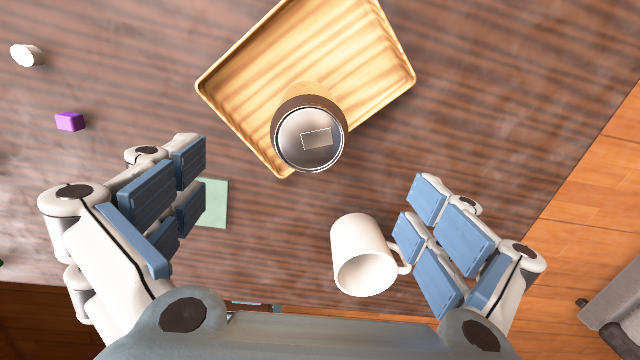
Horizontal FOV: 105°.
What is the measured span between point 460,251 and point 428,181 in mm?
43

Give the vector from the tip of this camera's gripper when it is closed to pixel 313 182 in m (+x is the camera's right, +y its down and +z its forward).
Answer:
(-0.004, -0.003, 0.234)

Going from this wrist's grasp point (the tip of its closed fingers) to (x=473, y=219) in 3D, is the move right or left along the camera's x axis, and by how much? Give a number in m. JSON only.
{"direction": "right", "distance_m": 0.072}

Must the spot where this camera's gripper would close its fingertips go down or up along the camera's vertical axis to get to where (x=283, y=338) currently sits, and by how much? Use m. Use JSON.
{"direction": "down", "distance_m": 0.023}

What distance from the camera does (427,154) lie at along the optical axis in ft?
1.219

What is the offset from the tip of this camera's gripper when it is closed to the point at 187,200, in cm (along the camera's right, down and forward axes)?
(-6.0, 0.4, -2.5)

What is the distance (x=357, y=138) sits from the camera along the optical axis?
0.354 m

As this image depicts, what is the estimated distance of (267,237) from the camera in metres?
0.427

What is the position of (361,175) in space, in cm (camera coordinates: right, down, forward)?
(6.4, -0.7, 38.2)

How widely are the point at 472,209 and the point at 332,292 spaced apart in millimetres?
445

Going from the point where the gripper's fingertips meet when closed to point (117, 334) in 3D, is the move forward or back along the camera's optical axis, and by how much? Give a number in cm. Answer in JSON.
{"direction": "back", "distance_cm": 7.9}

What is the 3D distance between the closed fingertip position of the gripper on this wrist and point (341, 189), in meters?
0.246

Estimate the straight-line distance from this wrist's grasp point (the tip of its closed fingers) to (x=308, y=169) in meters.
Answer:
0.059

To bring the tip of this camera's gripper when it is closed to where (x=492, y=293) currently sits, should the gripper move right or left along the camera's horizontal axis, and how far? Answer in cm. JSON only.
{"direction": "right", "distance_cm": 5.4}

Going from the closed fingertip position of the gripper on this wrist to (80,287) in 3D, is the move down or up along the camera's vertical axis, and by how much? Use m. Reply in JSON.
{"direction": "down", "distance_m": 0.026}

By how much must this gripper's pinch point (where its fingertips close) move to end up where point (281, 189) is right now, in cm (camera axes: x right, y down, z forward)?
(-5.4, 0.8, 23.7)

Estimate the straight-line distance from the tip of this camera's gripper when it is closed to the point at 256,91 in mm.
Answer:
217

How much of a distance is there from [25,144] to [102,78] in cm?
15.5

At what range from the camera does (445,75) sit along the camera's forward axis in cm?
32.1

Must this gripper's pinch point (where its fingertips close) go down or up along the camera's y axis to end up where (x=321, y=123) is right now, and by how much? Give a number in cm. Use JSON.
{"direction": "up", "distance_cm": 5.0}
